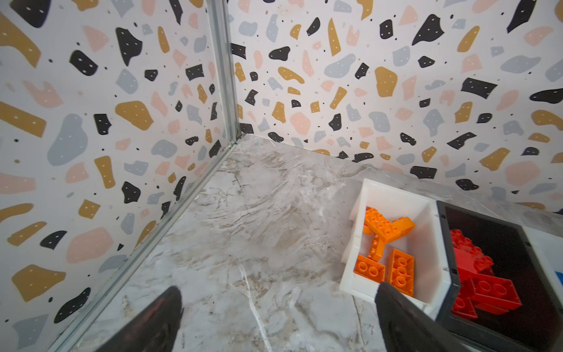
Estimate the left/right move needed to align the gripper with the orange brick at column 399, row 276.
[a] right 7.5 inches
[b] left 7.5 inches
[a] right 7.5 inches

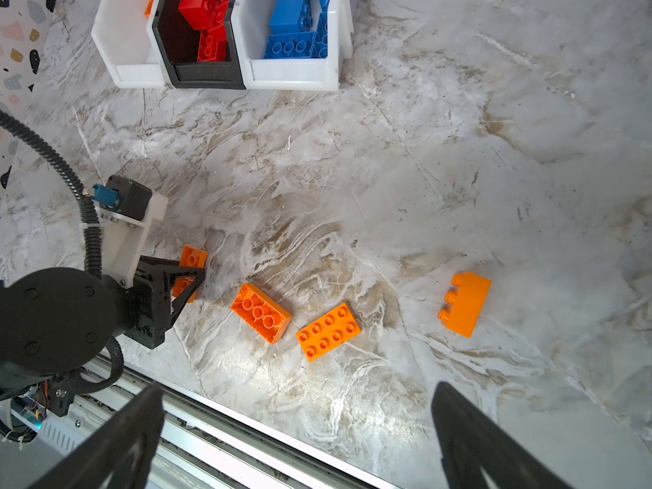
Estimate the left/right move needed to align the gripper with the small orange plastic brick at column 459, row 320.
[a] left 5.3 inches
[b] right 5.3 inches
[b] right 5.3 inches

